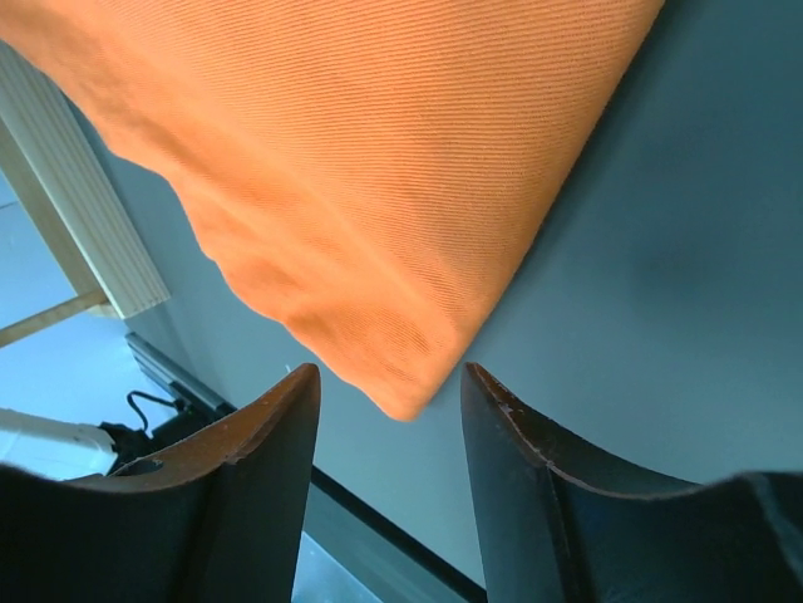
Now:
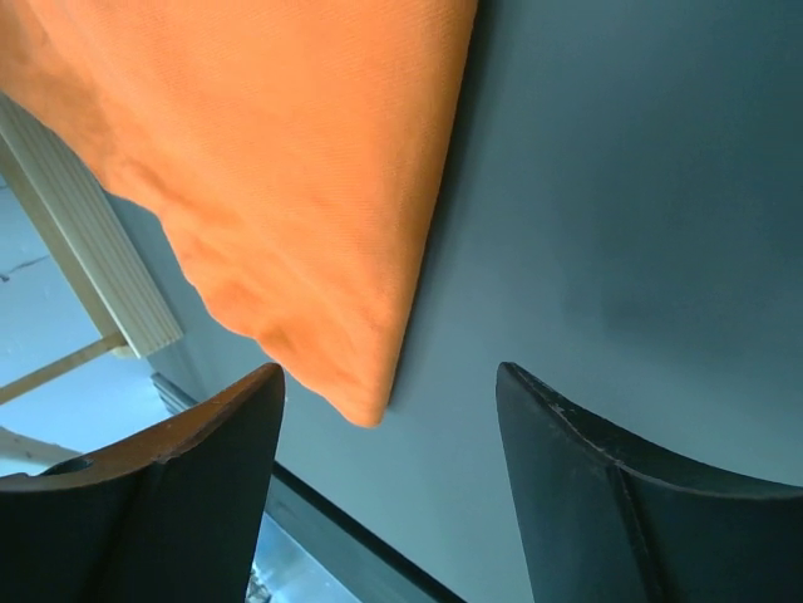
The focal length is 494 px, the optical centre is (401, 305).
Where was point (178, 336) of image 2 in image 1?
[165, 297]
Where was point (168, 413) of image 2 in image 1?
[144, 377]
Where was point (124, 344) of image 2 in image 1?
[105, 303]
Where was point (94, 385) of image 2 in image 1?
[66, 343]
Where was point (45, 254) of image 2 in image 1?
[13, 200]
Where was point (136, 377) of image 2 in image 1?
[111, 336]
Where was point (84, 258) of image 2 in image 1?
[65, 210]
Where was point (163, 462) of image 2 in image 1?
on the gripper
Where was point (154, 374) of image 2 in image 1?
[129, 334]
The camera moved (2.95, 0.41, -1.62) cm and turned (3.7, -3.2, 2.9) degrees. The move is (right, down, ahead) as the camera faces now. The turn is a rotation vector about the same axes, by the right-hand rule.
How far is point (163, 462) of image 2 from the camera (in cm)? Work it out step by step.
In image 1: it moves with the camera, so can't triangulate
Depth by eye ≈ 7.5 cm
